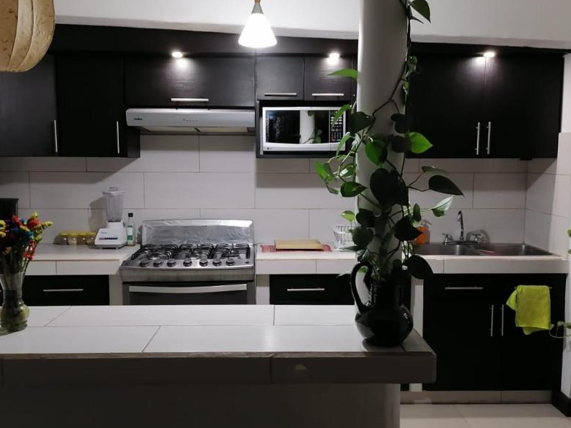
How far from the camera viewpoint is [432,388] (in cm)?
331

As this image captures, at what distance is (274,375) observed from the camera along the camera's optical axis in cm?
152

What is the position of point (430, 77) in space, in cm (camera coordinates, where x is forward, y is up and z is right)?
(333, 86, 92)

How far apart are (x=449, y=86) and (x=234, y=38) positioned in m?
1.38

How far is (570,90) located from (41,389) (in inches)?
129

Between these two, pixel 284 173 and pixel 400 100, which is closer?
pixel 400 100

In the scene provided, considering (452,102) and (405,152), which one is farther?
(452,102)

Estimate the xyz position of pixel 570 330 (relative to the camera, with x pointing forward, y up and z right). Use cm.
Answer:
(323, -71, 174)

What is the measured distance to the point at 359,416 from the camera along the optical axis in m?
1.66

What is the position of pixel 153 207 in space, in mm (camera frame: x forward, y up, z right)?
(3646, 48, -917)

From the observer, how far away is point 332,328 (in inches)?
67.9

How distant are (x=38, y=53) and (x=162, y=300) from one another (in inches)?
74.9

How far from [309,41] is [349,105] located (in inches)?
69.4

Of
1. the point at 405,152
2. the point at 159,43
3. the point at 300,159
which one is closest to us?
the point at 405,152

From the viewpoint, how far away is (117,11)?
2.90 meters

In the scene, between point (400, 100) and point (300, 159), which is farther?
point (300, 159)

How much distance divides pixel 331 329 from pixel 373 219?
0.43m

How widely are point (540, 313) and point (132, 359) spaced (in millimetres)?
2572

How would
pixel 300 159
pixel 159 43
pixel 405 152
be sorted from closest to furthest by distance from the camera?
pixel 405 152 < pixel 159 43 < pixel 300 159

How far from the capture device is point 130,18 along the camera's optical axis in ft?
9.56

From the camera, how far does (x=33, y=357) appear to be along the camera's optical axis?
1494mm

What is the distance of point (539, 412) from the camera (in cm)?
326

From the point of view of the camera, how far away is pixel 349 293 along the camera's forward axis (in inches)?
126
